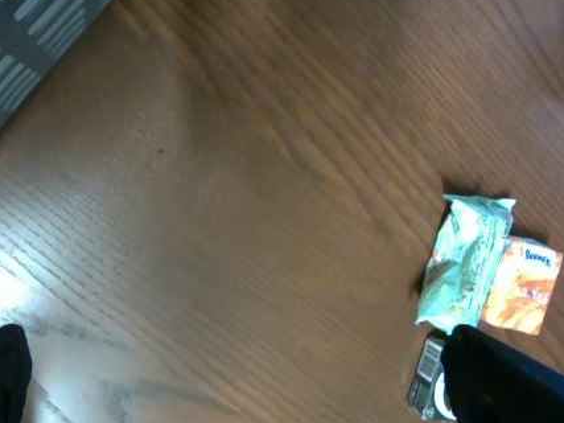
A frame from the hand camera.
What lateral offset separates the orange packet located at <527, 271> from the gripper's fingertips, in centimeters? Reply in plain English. Laterally, the orange packet located at <527, 271> lies away from the gripper tips by 24.2 cm right.
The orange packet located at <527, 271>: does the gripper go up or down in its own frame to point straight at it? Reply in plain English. For pointing at the orange packet located at <527, 271>, the required vertical shift in the end effector's frame is down.
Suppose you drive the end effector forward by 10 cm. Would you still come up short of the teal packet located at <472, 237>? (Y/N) Y.
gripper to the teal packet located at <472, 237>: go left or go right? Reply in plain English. Aligning the TCP with the teal packet located at <472, 237> requires a shift to the right.
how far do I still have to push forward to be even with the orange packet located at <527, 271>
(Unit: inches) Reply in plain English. Along the tool axis, the orange packet located at <527, 271> sits beyond the tool tip by 8.5 in.
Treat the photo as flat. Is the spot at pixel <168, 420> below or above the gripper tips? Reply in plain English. The spot at pixel <168, 420> appears below the gripper tips in the photo.
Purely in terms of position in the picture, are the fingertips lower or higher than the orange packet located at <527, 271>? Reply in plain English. The fingertips are lower in the picture.
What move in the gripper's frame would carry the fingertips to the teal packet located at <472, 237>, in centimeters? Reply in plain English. In the end effector's own frame, reaching the teal packet located at <472, 237> takes a move of 18.6 cm right, 10.0 cm down and 21.3 cm forward.
